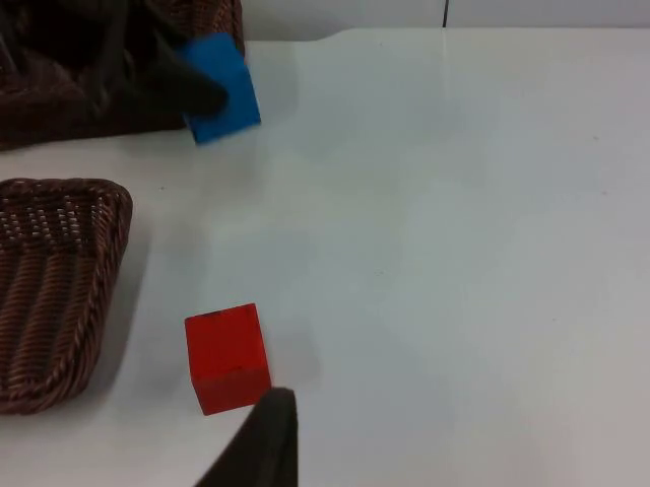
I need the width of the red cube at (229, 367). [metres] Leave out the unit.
0.047
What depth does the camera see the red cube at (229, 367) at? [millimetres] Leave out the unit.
389
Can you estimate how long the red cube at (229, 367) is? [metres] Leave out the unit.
0.067
